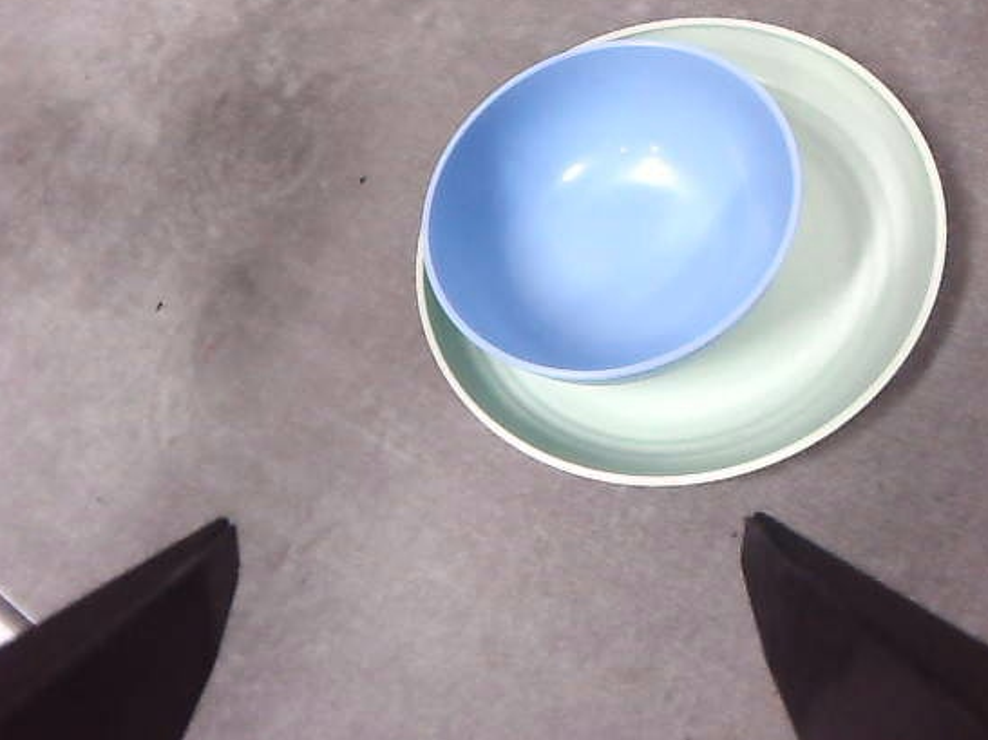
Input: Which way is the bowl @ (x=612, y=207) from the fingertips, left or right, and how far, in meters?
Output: Right by 0.053 meters.
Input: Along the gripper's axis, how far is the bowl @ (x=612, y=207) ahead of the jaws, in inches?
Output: 9.8 inches.
